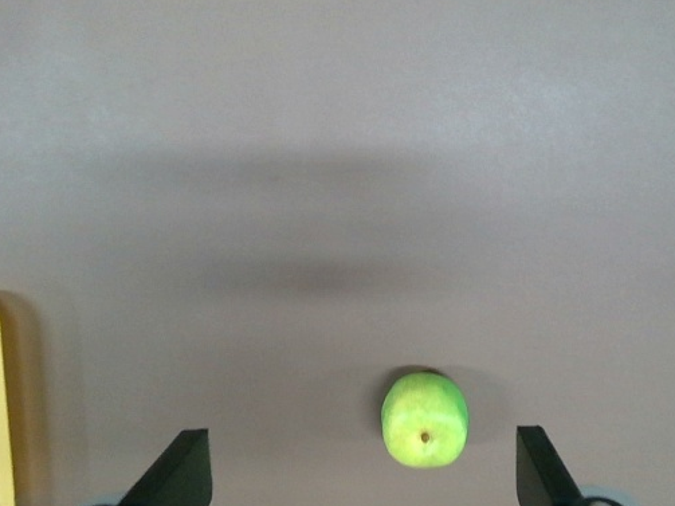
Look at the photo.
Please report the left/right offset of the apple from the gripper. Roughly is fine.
Right 0.04 m

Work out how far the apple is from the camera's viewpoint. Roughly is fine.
0.44 m

